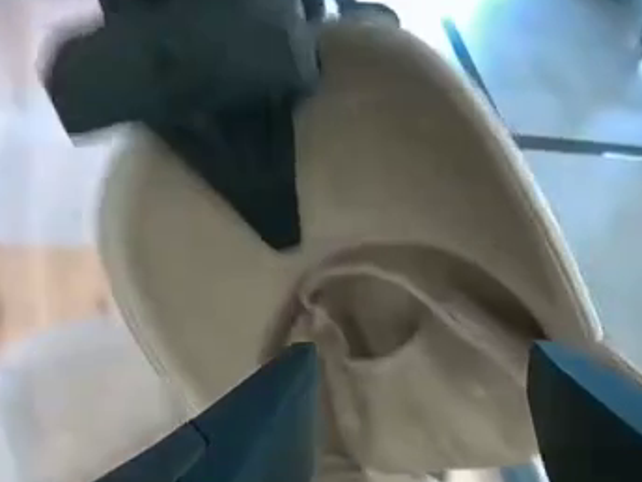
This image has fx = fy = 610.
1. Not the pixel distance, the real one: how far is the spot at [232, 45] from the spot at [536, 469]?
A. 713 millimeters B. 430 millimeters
B
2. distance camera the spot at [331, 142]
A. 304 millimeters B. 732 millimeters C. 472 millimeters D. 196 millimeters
D
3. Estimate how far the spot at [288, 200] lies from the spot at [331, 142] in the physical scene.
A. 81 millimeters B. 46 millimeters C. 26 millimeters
C
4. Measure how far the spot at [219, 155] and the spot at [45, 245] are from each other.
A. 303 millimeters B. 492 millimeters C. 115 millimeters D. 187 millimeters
A
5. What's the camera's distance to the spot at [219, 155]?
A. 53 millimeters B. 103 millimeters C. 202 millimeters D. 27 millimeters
C
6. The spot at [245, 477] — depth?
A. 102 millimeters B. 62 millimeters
B
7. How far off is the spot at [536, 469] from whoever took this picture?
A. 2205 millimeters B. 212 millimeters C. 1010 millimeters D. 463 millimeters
D
